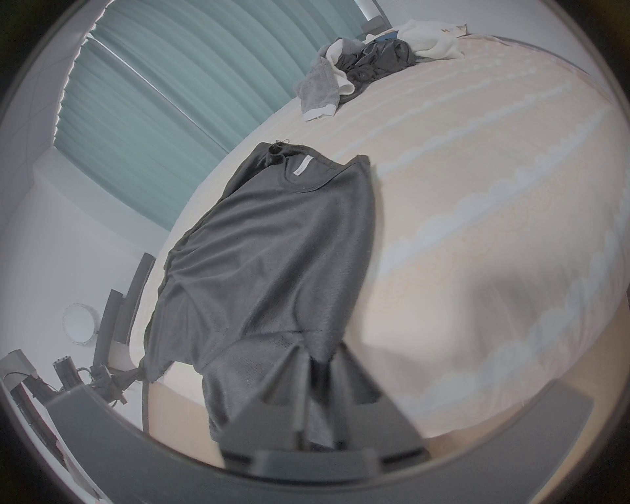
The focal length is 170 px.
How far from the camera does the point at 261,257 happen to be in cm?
15.3

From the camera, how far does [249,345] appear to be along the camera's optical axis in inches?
4.28

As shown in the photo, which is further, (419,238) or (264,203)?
(264,203)

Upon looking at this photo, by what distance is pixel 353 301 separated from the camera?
0.09 meters

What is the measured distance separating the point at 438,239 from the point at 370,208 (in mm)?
48

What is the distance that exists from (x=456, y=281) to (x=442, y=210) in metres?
0.04

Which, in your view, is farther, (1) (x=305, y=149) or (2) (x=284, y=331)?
(1) (x=305, y=149)

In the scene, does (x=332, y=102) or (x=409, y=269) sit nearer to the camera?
(x=409, y=269)

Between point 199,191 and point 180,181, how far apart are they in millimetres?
1051

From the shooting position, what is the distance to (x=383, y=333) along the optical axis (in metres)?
0.08

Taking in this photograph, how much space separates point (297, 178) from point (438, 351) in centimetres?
21.1

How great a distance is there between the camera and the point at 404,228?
10.0cm

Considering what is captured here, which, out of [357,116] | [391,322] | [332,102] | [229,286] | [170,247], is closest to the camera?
[391,322]

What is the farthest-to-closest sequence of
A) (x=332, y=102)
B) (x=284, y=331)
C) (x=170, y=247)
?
(x=170, y=247)
(x=332, y=102)
(x=284, y=331)

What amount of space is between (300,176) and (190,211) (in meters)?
0.87

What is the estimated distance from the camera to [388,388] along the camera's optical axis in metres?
0.07

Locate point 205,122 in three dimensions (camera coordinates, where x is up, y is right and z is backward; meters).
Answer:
(1.194, -1.003, -1.157)

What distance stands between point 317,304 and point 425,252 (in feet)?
0.23

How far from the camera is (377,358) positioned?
7.5 centimetres

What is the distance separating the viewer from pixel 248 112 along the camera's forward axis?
118.4 cm

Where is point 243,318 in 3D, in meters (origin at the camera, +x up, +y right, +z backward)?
(-0.052, -0.055, -0.122)

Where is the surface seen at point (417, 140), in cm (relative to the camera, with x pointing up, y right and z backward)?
(10.4, 9.7, -12.6)

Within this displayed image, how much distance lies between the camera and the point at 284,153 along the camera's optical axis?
24.8cm
